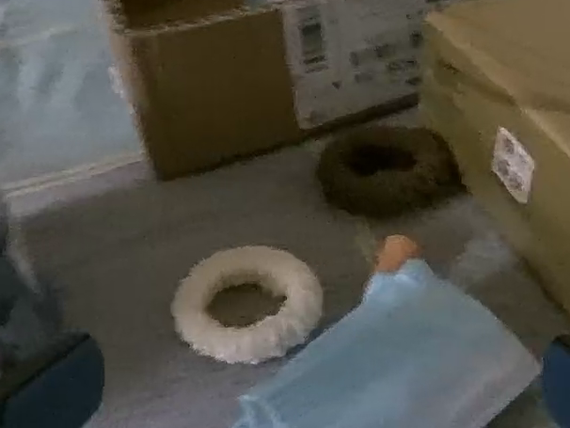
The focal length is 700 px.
### After mirroring the image left-to-right, which would appear higher, the dark scrunchie @ (388, 170) or the light blue drawstring pouch?
the dark scrunchie

### If this were one lens of a stereo pair, which would show the smaller disparity between left and right images: the dark scrunchie @ (388, 170) or the light blue drawstring pouch?
the dark scrunchie

### If I flick the light blue drawstring pouch sideways toward whichever left-or-right border of the image is farthest, does it go left or right?
left

### Suppose the arm on whichever side of the frame is closer handles the light blue drawstring pouch. Is that the right-side arm?
yes

### Would a person facing the camera see the dark scrunchie @ (388, 170) to the left of the cream scrunchie @ (249, 302)?
yes

